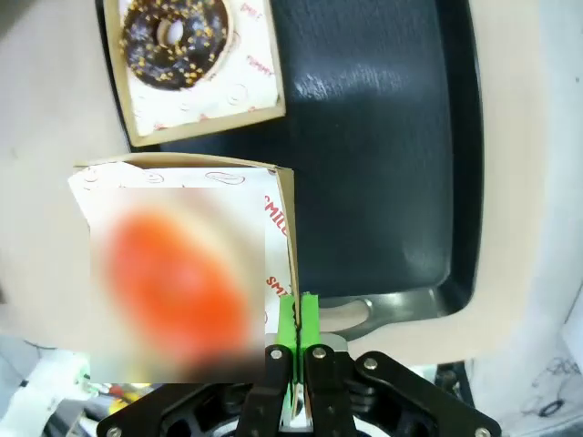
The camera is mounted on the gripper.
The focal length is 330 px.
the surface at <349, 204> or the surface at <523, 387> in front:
the surface at <349, 204>
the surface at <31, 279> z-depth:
40.3 cm
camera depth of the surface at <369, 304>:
31.5 cm
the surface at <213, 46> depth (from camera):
20.3 cm
